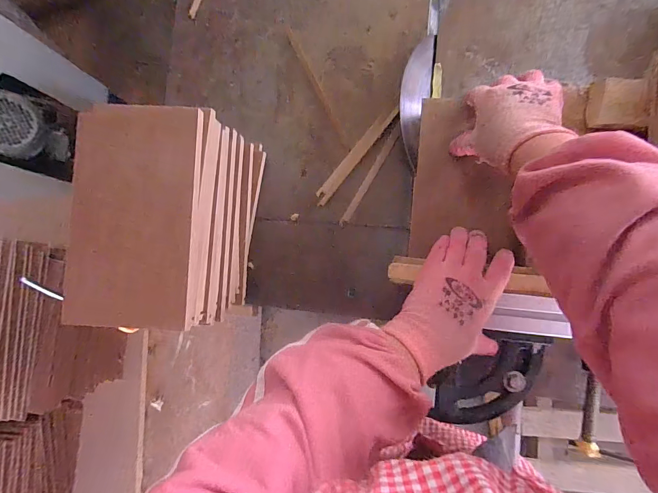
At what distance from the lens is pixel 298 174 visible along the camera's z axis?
465mm

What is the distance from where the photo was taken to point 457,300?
1.145 feet

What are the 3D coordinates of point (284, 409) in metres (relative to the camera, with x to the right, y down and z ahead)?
(-0.033, 0.121, 0.266)

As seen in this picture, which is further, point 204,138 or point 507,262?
point 507,262

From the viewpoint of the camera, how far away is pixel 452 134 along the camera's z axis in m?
0.442

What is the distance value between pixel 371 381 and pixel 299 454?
7.4cm

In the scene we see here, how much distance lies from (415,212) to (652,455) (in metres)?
0.302

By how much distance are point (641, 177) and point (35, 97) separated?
1293 millimetres

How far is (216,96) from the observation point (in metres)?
0.491

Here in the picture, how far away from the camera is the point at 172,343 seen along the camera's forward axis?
68.3 cm

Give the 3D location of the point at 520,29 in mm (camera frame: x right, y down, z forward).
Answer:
(235, -265, 437)

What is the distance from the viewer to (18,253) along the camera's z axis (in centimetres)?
41.5

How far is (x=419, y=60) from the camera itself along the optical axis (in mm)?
435

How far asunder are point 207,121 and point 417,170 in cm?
25.0

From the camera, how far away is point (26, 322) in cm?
43.0

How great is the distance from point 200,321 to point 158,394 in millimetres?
395

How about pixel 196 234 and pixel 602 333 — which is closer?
pixel 602 333

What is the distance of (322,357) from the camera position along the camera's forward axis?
291mm

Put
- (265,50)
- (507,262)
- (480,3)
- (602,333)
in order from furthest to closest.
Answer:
(265,50), (480,3), (507,262), (602,333)

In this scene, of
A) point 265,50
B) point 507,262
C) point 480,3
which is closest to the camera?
point 507,262

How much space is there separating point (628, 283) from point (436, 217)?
0.235m

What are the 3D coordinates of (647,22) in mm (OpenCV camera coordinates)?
(379, -267, 425)

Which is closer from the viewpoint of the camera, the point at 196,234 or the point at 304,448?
the point at 304,448
